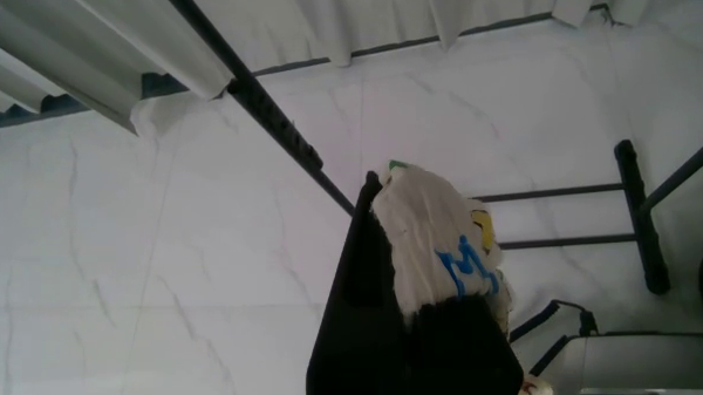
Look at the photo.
Depth-wise, point (75, 165) or point (489, 13): which comes first?

Point (489, 13)

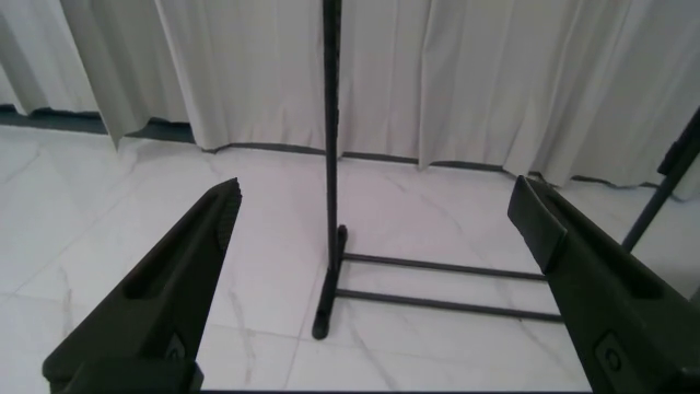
Depth-wise, point (412, 135) or point (531, 290): which comes first?

Point (531, 290)

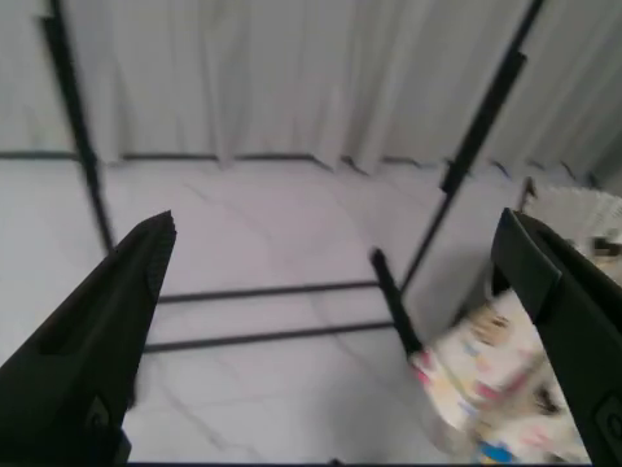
Depth-wise, point (572, 110) or point (371, 43): which comes first?

Point (371, 43)

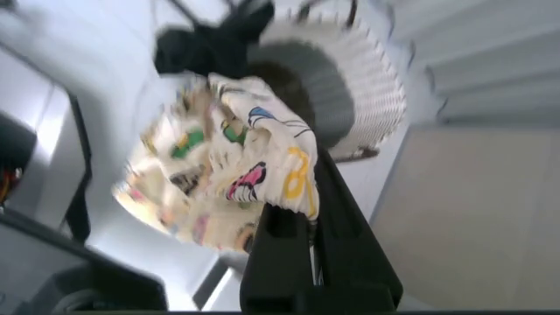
Depth-wise, point (501, 32) or point (379, 59): which comes first?

Point (379, 59)

